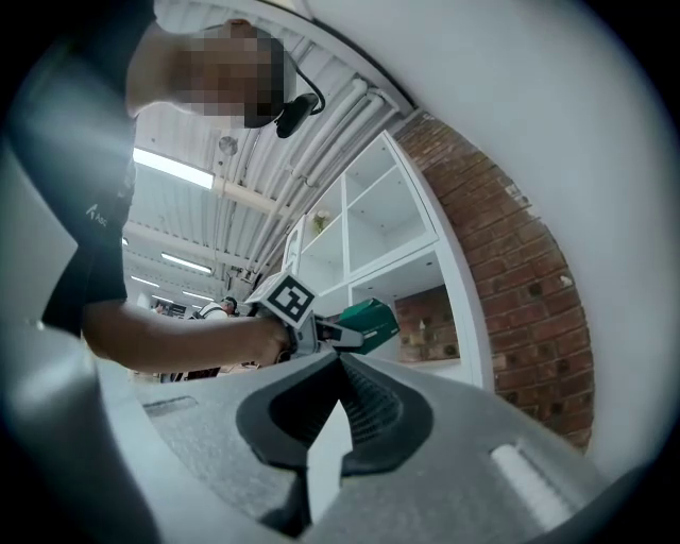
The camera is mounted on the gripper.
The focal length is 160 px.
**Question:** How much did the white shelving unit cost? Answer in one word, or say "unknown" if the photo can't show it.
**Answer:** Unknown

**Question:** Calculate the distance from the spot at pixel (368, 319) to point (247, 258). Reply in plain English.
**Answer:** A straight line from the spot at pixel (368, 319) to point (247, 258) would be 4.079 m long.

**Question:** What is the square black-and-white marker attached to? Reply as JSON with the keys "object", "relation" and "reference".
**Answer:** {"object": "black-and-white square marker", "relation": "on", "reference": "hand-held gripper"}

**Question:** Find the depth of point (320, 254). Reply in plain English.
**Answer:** The distance between the lens and point (320, 254) is 0.942 m.

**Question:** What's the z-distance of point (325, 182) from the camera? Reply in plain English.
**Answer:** Seen from the camera, point (325, 182) lies at a depth of 1.532 m.

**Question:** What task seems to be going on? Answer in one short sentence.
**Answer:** A person seems to be using a hand-held gripper to handle a green object near a white shelf.

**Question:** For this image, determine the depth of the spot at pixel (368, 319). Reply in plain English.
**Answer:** From the lens, the spot at pixel (368, 319) is about 0.280 m away.

